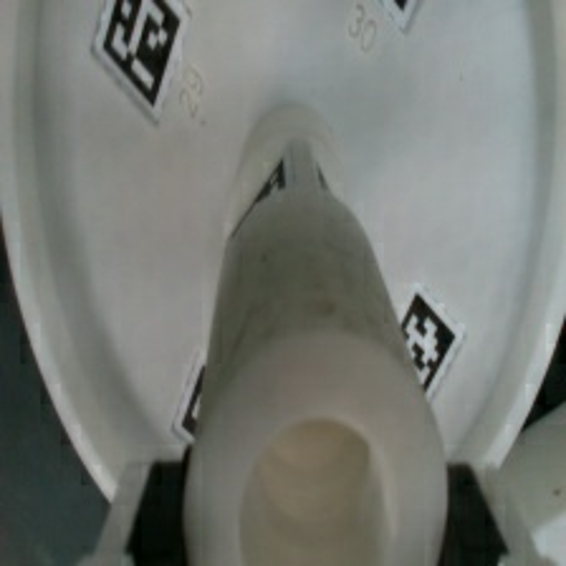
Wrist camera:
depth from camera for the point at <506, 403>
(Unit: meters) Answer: The camera is 0.160 m from the point at <506, 403>.
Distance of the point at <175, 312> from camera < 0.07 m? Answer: No.
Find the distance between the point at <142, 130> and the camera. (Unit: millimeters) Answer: About 147 mm.
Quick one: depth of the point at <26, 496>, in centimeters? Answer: Approximately 18.9 cm.
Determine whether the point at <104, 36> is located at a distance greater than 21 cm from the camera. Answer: No.
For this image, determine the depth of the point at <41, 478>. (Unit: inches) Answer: Depth: 7.3 in.
